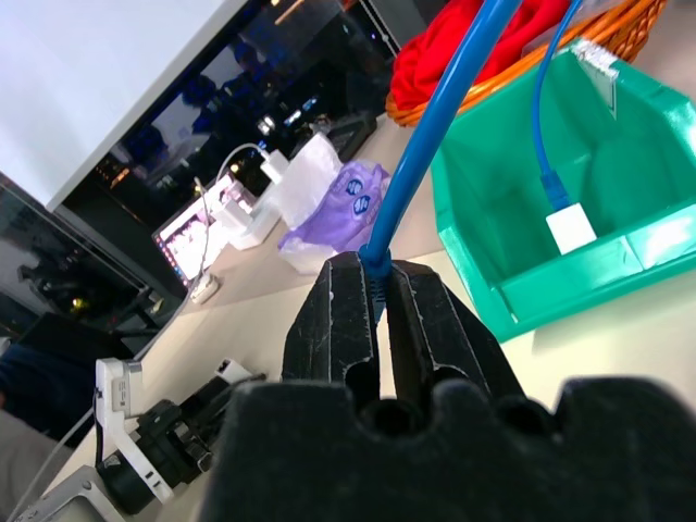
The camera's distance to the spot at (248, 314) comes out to 50.2 cm.
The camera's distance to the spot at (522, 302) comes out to 20.9 cm.
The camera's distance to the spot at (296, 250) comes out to 42.5 cm.
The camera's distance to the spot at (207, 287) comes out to 63.8 cm.
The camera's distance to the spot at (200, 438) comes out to 30.7 cm.
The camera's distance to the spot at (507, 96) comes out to 29.3 cm.
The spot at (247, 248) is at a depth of 68.6 cm.
